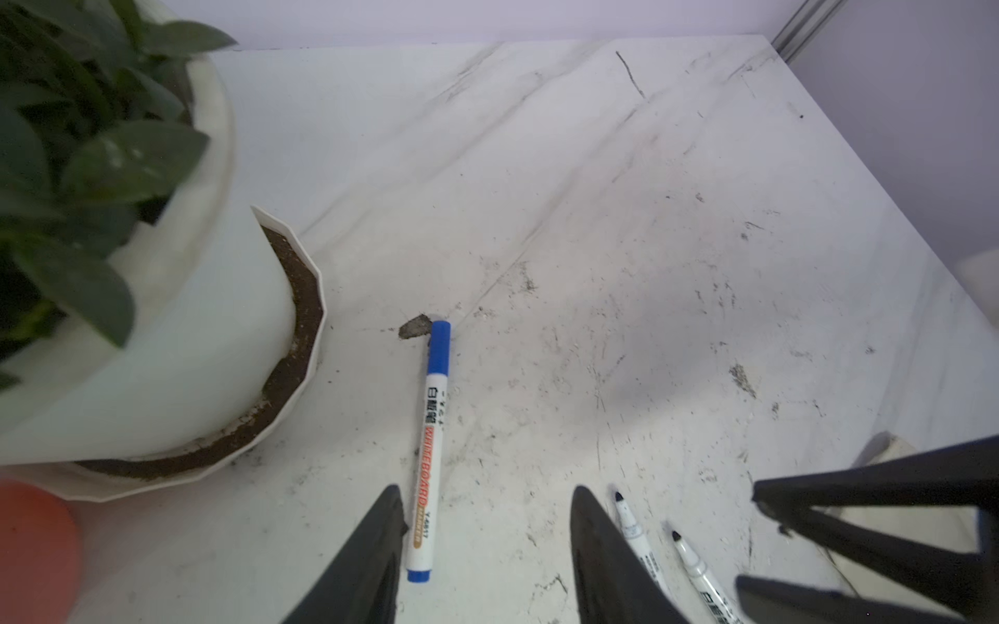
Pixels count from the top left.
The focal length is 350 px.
<question>Is the blue cap at pixel (442, 328) inside 200 mm of the manipulator's finger tips?</question>
<answer>Yep.</answer>
<question>Is the white pen at pixel (705, 583) inside 100 mm of the manipulator's finger tips?</question>
<answer>Nope.</answer>
